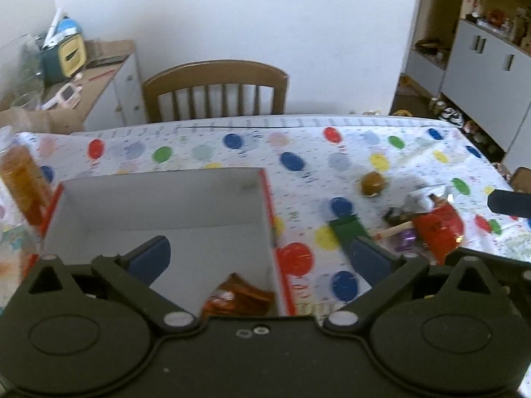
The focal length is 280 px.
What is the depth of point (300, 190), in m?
0.46
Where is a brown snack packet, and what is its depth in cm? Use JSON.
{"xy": [238, 297], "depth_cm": 26.6}
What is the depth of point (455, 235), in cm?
32.7
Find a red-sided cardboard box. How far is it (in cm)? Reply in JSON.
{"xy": [156, 203], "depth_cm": 35.1}
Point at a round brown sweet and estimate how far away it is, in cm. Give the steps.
Pixel: (373, 183)
Endpoints: (366, 173), (377, 195)
Size in pixels = √((377 - 366)² + (195 - 173)²) = 25 px
Actual size ≈ 4.1 cm
Depth = focal length · actual size / size in pixels = 280 · 4.1 / 25 = 45.9 cm
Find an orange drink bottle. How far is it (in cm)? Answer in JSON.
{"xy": [23, 181], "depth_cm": 29.1}
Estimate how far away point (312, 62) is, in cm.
118.6
